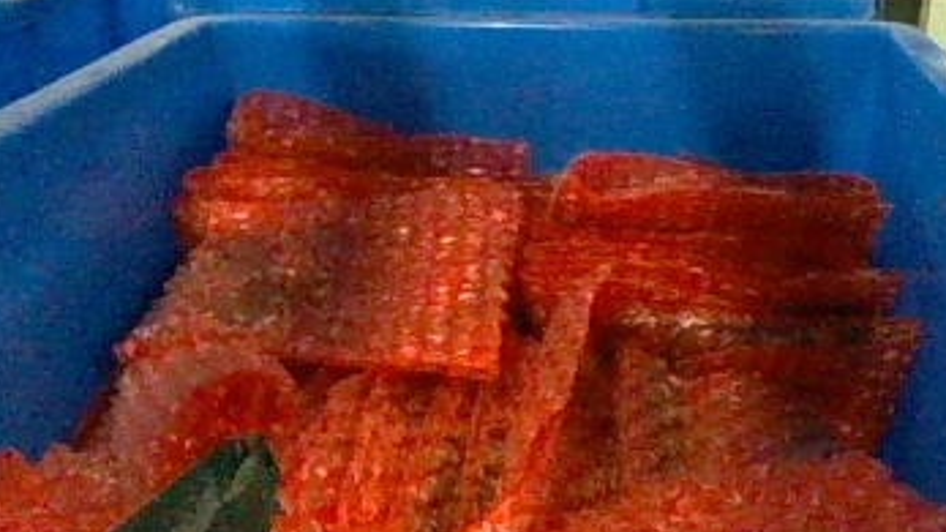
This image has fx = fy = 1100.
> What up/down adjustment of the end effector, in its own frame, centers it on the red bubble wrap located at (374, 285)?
down 153mm
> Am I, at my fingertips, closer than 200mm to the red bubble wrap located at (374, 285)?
no
